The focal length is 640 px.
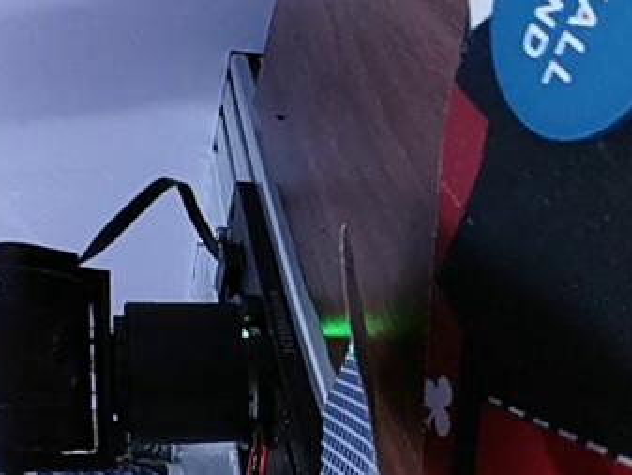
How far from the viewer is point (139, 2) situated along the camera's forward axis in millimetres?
373

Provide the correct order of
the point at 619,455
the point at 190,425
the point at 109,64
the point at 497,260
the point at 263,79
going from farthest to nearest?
the point at 109,64, the point at 263,79, the point at 190,425, the point at 497,260, the point at 619,455

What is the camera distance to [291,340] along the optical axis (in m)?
0.26

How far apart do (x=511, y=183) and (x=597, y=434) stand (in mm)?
50

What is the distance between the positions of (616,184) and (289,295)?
18.8cm

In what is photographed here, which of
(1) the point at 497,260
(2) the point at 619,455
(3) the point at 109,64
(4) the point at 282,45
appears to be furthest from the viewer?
(3) the point at 109,64

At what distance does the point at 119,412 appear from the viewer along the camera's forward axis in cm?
24.7

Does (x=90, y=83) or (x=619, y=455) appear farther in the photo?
(x=90, y=83)

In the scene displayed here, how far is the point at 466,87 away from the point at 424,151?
28mm

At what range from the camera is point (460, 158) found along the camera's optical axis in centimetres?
13.6

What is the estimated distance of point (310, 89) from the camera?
250 millimetres

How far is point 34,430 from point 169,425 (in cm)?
6.1

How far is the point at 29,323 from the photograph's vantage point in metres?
0.21

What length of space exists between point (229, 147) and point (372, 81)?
229mm

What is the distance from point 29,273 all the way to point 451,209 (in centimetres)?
15.8

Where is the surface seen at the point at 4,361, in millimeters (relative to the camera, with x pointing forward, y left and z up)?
(206, 110, -45)

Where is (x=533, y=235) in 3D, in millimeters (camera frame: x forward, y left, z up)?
(111, -39, 0)

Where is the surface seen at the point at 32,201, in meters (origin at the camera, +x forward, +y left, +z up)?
(0.467, 0.222, 0.024)

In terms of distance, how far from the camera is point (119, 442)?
0.801 ft

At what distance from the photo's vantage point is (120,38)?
0.39 meters

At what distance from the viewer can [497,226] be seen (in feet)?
0.40

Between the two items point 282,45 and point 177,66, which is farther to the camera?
point 177,66

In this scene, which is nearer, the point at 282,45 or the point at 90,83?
the point at 282,45
